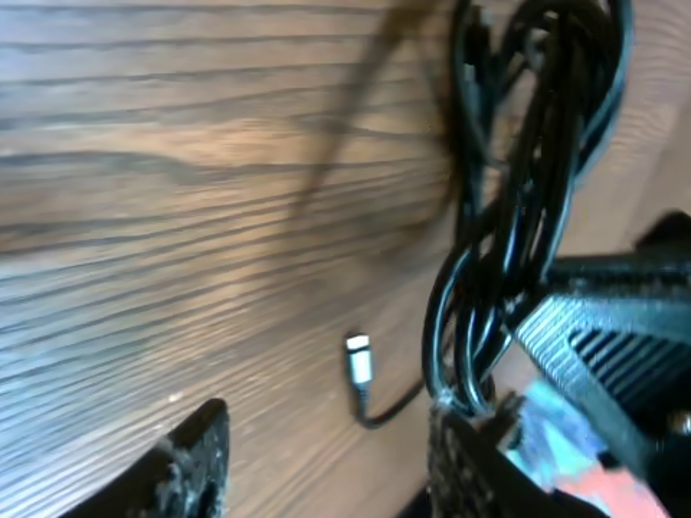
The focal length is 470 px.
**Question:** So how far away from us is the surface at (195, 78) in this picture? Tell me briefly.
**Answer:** The depth is 105 millimetres.

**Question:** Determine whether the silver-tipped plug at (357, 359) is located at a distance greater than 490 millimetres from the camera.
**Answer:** No.

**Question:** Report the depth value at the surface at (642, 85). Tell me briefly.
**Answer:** It's about 449 millimetres away.

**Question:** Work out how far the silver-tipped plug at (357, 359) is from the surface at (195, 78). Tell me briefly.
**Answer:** roughly 157 millimetres

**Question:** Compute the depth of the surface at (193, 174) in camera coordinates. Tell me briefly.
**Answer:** Its depth is about 116 millimetres.

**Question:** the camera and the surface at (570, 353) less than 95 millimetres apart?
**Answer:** No.

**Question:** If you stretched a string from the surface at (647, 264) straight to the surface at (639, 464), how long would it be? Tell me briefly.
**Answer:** It comes to 59 millimetres.

